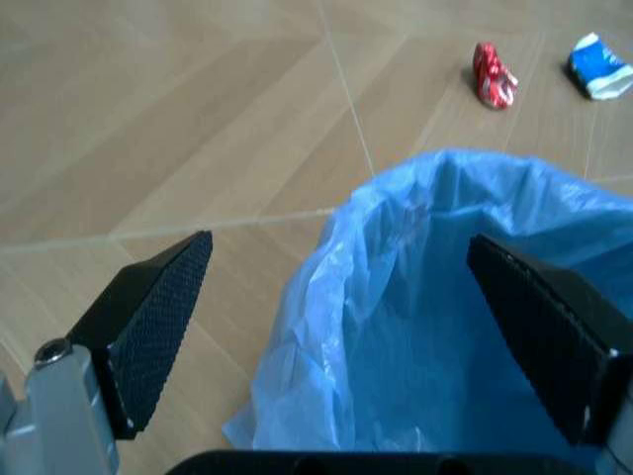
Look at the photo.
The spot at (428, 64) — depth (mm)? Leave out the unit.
683
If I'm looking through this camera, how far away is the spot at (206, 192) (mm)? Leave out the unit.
468
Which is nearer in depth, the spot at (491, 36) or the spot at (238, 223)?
spot at (238, 223)
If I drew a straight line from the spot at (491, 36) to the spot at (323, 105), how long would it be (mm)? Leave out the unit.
483
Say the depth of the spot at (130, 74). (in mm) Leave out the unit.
565
